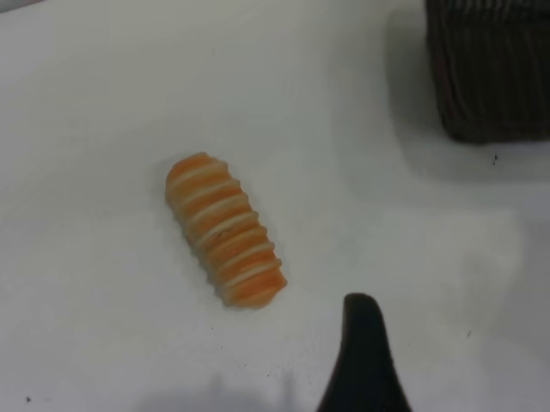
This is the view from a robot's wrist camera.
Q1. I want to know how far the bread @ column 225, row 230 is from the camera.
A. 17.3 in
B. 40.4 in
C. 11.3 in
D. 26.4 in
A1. A

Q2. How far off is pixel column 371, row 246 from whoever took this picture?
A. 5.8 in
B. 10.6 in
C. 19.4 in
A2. C

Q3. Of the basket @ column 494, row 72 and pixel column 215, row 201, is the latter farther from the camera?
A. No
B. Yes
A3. A

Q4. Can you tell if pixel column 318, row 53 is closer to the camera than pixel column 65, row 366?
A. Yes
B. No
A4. B

